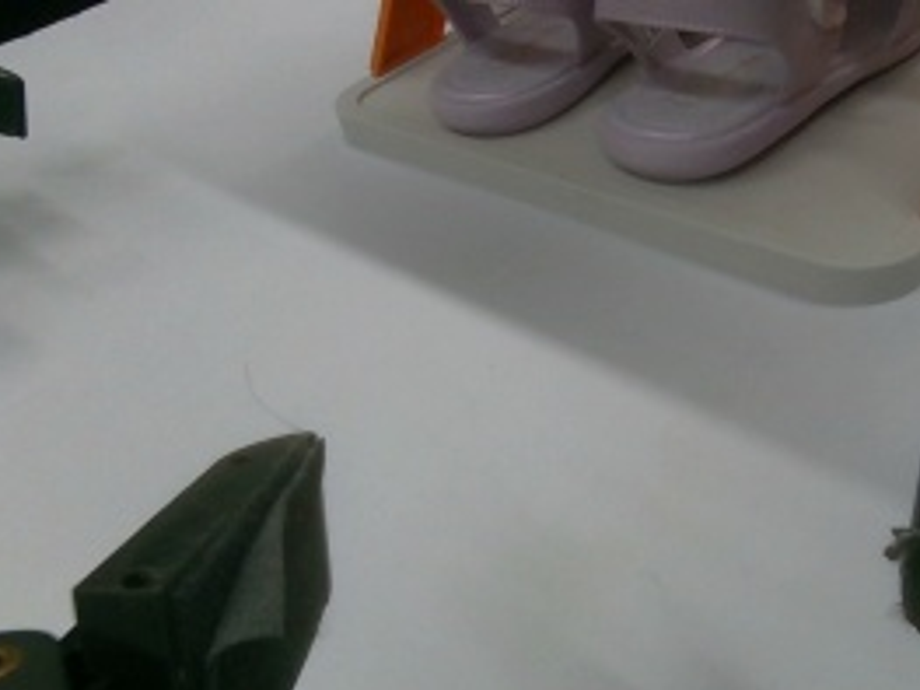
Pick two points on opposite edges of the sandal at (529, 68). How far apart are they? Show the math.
Real span ≈ 6.2 cm
Endpoints: (446, 68), (610, 68)
Apparent span = 610 - 446 = 164 px
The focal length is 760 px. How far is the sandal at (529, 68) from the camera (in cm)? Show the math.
Depth = focal length × real span / apparent span = 760 × 6.2 / 164 = 28.7 cm
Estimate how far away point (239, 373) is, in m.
0.223
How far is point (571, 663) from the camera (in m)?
0.148
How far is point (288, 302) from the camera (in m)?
0.242
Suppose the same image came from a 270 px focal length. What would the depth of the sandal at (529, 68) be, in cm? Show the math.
Depth = focal length × real span / apparent span = 270 × 6.2 / 164 = 10.2 cm
